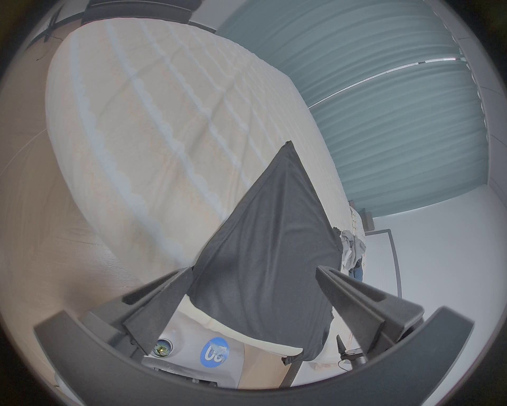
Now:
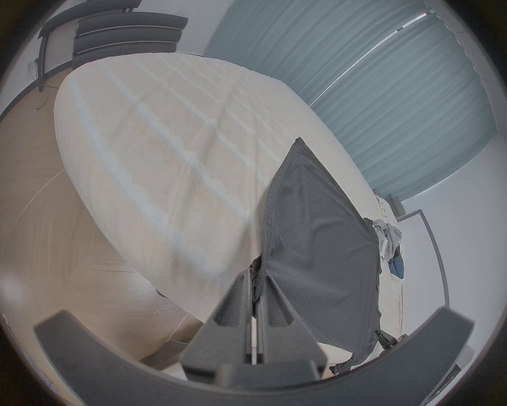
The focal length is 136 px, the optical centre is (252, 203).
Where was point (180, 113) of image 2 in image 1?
[176, 96]
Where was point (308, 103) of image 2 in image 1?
[308, 104]
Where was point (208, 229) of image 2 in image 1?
[186, 223]
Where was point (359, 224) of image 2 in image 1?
[327, 232]
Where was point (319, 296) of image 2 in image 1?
[278, 294]
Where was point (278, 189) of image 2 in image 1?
[258, 191]
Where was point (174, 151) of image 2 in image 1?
[162, 139]
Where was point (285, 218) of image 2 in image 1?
[259, 220]
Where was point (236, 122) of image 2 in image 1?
[231, 115]
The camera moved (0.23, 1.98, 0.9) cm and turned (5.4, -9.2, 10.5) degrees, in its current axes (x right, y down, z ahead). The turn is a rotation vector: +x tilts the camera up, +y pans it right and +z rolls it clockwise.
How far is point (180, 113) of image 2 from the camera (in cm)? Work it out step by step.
Match in image 1: (176, 96)
Lens distortion: too large to triangulate
Depth ≈ 16.8 cm
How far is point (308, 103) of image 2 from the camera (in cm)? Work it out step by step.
Match in image 1: (308, 104)
Lens distortion: too large to triangulate
Depth ≈ 124.7 cm
